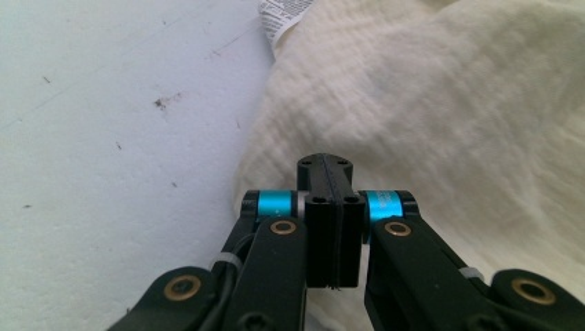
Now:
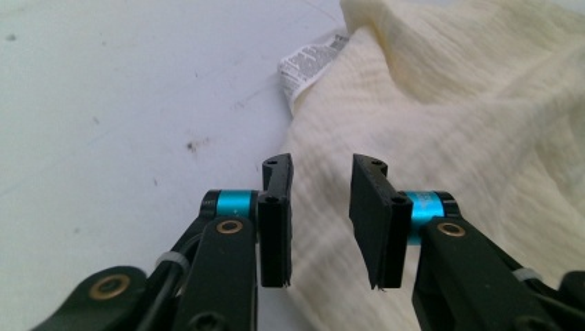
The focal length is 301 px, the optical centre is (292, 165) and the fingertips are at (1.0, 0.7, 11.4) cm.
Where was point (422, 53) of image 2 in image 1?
out of view
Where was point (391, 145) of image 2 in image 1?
[388, 88]
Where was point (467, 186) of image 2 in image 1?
[486, 136]
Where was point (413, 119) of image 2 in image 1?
[421, 46]
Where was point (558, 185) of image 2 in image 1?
out of view
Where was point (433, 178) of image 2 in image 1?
[442, 129]
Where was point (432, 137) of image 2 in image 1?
[443, 72]
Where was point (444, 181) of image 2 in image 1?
[457, 132]
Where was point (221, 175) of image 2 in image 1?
[196, 135]
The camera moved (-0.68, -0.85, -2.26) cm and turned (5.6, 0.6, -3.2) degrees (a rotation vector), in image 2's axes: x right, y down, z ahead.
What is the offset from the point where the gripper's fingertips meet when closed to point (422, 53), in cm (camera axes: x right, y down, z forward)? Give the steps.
Match in image 1: out of view, so can't triangulate
Depth ~ 18.4 cm
Right of the camera ~ 8.0 cm
Down from the camera ~ -7.0 cm
Offset = (right, down, depth) - fingertips = (8.0, -7.0, 18.4) - (1.0, 0.7, 11.4) = (7.0, -7.7, 7.0) cm
Between the fingers? no
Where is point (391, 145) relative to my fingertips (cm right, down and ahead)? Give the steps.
Match in image 1: (388, 88)
Lens distortion: small
Corrected for the turn = (388, 88) rotated by (-5.6, -0.6, 3.2) degrees = (386, 124)
Disparity in y = 124 - 145 = -21 px
Pixels from centre = 124 - 165 = -41 px
Depth = (focal length * move down - pixels from centre * move ahead) / disparity = (301 * (-0.85) - (-41) * (-2.26)) / (-21) = (-255.85 - 92.66) / (-21) = -348.51 / (-21) = 16.6 cm
Right of the camera = (x - centre x) * depth / focal length = (391 - 292) * 16.6 / 301 = 5.5 cm
Down from the camera = (y - centre y) * depth / focal length = (145 - 165) * 16.6 / 301 = -1.1 cm
Offset = (right, down, depth) - fingertips = (5.5, -1.1, 16.6) - (1.0, 0.7, 11.4) = (4.5, -1.8, 5.2) cm
Between the fingers? no
